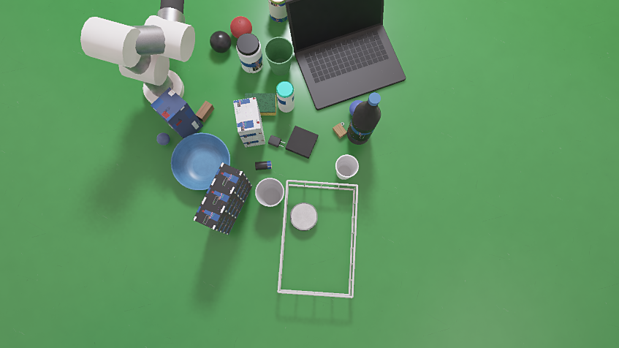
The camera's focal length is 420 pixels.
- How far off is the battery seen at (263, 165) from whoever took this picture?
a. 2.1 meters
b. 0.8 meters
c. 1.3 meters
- c
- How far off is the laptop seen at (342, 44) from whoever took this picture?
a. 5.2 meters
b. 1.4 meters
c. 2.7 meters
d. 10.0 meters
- b
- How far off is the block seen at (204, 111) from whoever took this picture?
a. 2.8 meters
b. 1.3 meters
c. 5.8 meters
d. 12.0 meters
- b
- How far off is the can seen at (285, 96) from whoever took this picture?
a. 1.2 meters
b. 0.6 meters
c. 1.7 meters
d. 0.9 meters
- a
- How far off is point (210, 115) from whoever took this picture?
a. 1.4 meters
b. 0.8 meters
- a
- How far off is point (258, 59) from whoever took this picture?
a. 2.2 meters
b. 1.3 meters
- b
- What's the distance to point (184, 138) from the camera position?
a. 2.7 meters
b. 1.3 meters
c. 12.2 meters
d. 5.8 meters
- b
